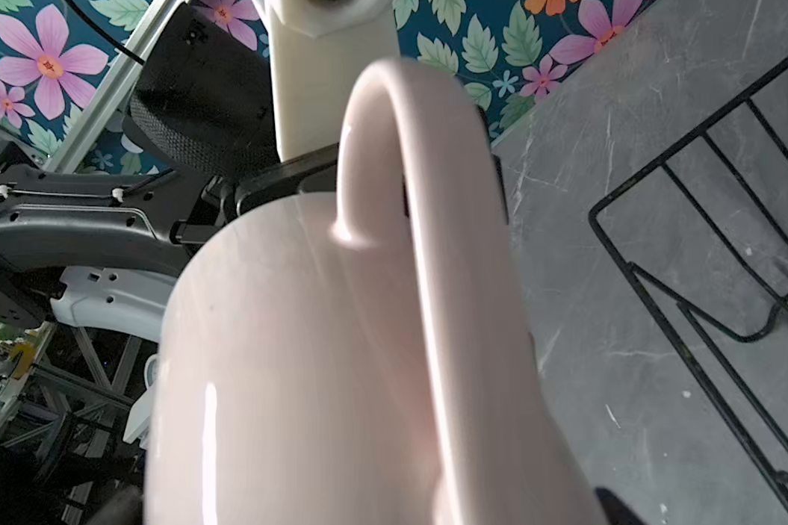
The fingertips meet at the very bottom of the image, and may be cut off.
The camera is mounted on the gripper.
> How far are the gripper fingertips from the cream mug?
3.8 centimetres
